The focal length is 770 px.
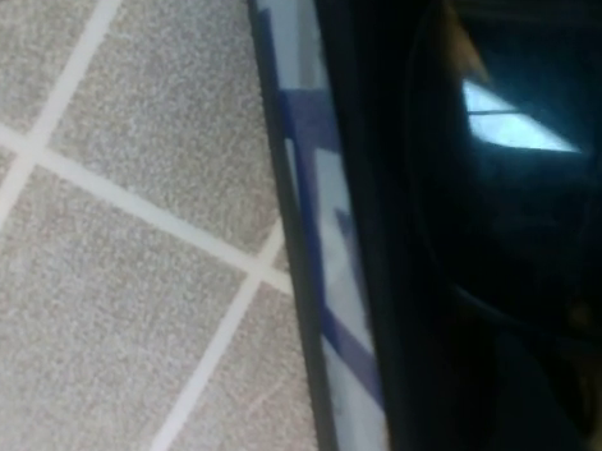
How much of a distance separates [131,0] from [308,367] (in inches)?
2.49

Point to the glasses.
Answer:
[546,143]

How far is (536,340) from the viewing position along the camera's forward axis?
12.5 cm

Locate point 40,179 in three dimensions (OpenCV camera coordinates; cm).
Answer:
(-3.8, -0.7, 11.3)

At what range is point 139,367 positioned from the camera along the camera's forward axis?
0.12m

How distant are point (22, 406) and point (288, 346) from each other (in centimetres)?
4.2

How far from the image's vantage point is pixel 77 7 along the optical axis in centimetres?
10.9

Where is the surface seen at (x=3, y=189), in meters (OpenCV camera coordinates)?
(-0.043, -0.005, 0.112)

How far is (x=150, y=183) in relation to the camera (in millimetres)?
116

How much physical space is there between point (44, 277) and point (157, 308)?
17 millimetres

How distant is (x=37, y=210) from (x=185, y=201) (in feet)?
0.07

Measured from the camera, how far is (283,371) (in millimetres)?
127

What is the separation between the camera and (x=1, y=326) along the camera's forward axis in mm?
116

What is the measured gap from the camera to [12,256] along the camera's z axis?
0.11 metres

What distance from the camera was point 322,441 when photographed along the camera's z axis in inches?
5.10
